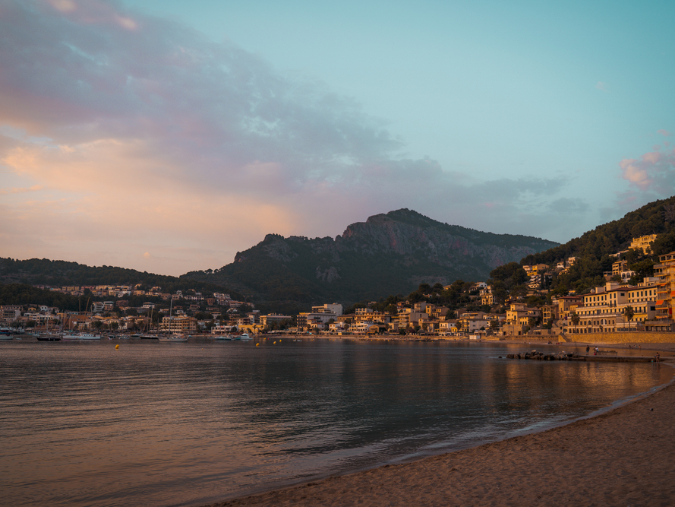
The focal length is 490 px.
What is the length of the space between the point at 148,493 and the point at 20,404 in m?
19.7

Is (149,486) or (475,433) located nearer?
(149,486)

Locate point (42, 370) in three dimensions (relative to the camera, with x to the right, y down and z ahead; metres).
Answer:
(-29.67, 11.78, 48.76)

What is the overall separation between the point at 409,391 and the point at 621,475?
78.5 feet

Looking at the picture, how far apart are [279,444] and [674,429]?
1390cm

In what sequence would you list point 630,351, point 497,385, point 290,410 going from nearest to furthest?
point 290,410 → point 497,385 → point 630,351

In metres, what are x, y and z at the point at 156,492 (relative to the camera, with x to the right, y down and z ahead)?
(-4.64, 6.13, 12.49)

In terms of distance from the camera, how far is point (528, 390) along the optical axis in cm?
3594

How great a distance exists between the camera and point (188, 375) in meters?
46.5

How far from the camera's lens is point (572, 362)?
225 ft

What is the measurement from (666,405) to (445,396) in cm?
1229

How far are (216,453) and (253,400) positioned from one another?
13.2 meters

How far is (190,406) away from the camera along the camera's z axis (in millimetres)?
27264

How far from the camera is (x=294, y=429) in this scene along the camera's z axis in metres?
21.1

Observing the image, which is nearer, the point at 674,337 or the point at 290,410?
the point at 290,410

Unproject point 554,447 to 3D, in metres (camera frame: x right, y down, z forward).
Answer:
(6.80, 6.09, 15.67)

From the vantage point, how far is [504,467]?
13.3 m

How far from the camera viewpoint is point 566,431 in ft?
60.6

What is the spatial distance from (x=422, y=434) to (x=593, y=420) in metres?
7.23

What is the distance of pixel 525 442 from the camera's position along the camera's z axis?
54.9ft

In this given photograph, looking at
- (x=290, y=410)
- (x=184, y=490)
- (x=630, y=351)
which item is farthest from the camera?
(x=630, y=351)

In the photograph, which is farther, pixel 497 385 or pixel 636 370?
pixel 636 370

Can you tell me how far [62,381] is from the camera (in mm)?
39242
